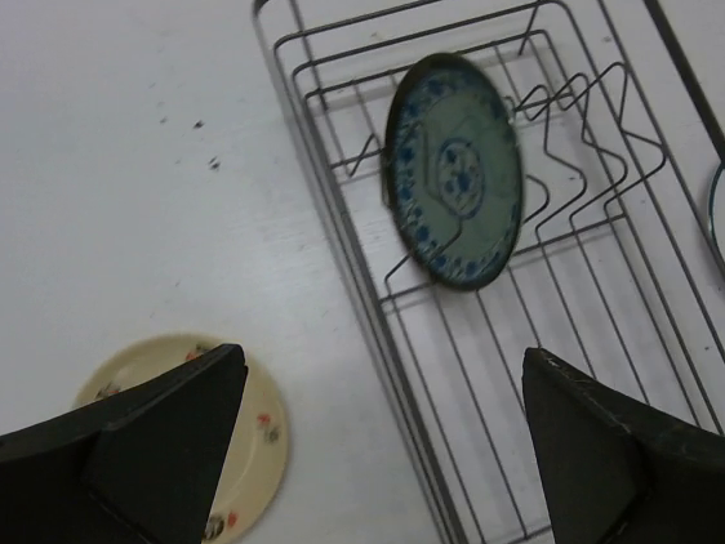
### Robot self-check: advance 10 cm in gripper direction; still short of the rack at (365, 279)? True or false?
True

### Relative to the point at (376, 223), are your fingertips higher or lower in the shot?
In the shot, the fingertips appear lower than the point at (376, 223).

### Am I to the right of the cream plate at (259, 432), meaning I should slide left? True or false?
True

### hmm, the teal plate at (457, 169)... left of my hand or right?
From what I can see, right.

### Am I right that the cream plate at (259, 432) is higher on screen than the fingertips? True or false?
False.

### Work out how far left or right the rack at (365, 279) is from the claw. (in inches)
Best guess: 0.8 in to the left.

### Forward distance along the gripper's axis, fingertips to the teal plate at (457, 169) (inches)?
Close to 7.8 in.

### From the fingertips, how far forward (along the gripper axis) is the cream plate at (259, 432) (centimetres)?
Approximately 7.7 cm.

